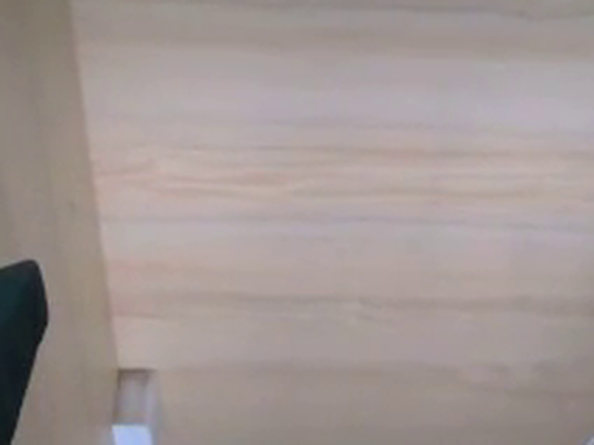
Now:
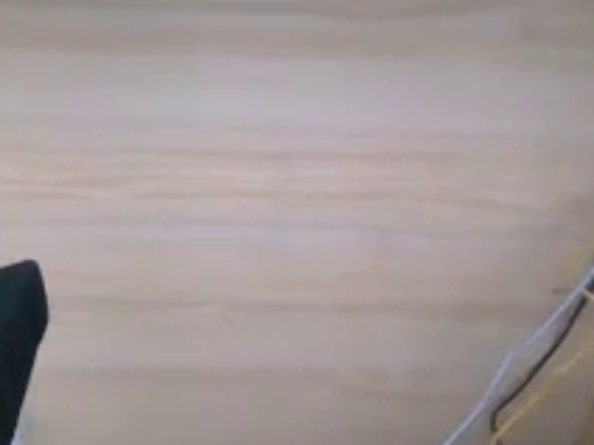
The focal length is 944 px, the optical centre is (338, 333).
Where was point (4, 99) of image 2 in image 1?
[178, 97]
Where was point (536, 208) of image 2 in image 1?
out of view
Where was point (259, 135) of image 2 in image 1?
[423, 133]
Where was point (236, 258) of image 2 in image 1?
[384, 255]
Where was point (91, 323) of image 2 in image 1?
[231, 319]
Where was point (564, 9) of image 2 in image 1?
out of view
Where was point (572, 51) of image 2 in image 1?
out of view
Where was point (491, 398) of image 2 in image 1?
out of view
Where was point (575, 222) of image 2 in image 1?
out of view
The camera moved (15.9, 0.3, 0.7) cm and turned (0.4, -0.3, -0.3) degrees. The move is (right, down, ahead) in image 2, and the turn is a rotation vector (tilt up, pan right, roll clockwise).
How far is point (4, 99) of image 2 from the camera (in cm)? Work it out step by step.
Same point in image 1: (178, 97)
Lens distortion: small
With the camera's turn undone = (178, 97) rotated by (-0.4, 0.3, 0.3) degrees = (185, 103)
Disparity in x = 185 - 4 = 181 px
Pixels from centre = 185 - 338 = -153 px
Depth = (focal length × move right - pixels from centre × move ahead) / disparity = (944 × 15.9 - (-153) × 0.7) / 181 = (15009.6 - (-107.1)) / 181 = 15116.7 / 181 = 83.5 cm
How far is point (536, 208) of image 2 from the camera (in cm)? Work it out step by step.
Same point in image 1: out of view, so can't triangulate
Depth by eye ≈ 96.4 cm
